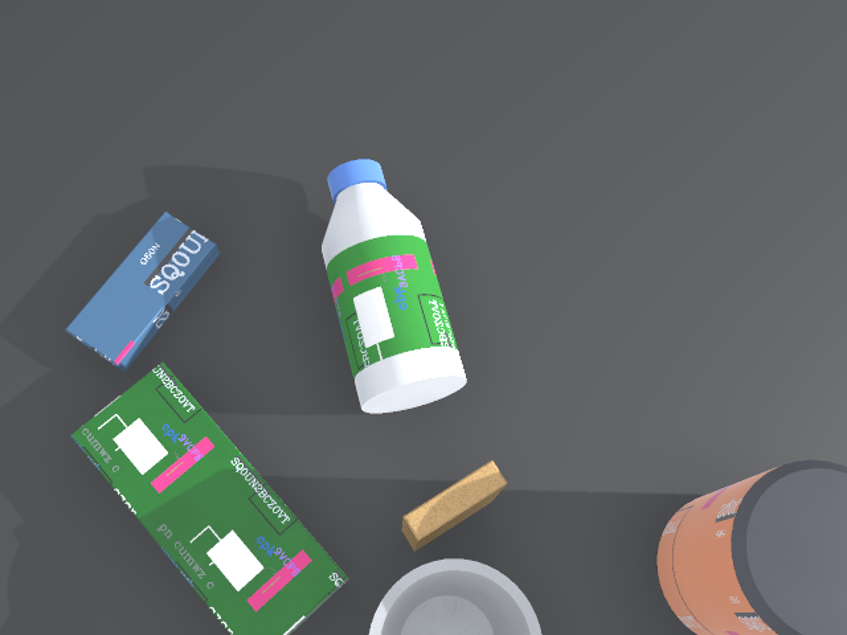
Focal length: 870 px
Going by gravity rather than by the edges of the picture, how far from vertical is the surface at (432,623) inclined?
around 90°
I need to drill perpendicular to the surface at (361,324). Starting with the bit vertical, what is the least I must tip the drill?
around 41°
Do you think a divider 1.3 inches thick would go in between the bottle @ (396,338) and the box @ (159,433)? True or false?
true
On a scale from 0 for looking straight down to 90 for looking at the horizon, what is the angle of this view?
around 19°
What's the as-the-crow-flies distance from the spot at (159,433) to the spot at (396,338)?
around 5.0 inches
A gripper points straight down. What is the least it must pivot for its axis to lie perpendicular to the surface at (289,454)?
around 0°
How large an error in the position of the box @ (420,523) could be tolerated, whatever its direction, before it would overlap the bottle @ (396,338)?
around 1.8 inches
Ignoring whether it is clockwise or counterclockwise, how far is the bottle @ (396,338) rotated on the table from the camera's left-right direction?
around 75°
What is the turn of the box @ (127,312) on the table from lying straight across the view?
around 57°
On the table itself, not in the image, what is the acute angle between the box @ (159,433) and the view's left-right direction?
around 47°
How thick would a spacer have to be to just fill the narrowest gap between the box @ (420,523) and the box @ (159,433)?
around 1.3 inches
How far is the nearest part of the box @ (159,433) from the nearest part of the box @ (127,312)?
around 0.6 inches
